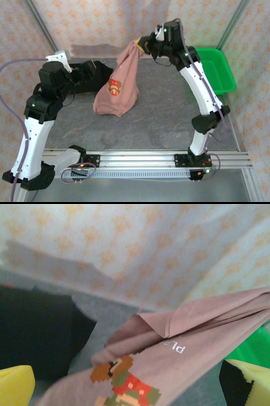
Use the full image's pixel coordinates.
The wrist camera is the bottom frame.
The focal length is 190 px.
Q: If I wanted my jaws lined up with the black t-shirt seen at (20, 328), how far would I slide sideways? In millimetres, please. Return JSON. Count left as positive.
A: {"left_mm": 237}
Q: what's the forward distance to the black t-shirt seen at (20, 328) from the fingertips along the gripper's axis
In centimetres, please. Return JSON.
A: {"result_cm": 27.9}
